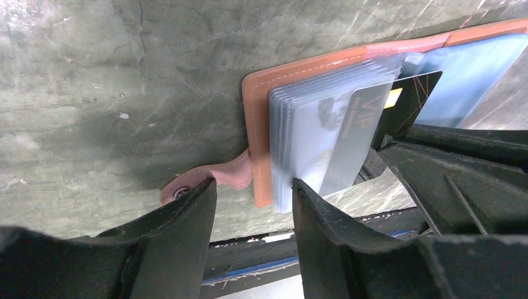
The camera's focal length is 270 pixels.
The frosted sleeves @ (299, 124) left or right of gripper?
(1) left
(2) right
2
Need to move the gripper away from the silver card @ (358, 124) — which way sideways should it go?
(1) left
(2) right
1
